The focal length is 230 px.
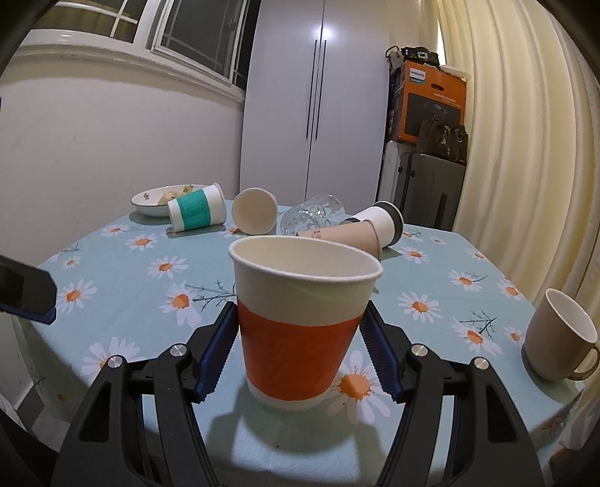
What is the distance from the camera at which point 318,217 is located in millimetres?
304

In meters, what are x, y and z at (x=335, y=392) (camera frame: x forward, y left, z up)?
(0.134, -0.026, -0.098)

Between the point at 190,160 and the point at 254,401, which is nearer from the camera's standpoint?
the point at 254,401

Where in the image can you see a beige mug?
(555,337)

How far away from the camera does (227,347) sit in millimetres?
95

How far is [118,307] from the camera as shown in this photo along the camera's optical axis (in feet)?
0.575

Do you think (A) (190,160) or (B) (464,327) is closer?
(B) (464,327)

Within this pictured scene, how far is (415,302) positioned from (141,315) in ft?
0.941

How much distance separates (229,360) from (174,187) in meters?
0.520

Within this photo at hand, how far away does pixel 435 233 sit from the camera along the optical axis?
1.536 ft

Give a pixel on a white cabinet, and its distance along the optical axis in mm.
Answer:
(315, 97), 1323 mm

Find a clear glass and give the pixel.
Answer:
(311, 217)

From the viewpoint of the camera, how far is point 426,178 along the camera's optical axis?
987 millimetres

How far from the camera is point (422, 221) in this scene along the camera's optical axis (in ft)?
3.526

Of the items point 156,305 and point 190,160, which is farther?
point 190,160

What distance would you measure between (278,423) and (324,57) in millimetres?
1800

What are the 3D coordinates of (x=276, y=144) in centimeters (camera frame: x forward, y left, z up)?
(150.0, 14.8, 74.0)

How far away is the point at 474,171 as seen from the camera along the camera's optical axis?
2.846 feet

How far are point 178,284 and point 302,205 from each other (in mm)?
195

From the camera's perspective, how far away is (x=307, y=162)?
5.002 ft
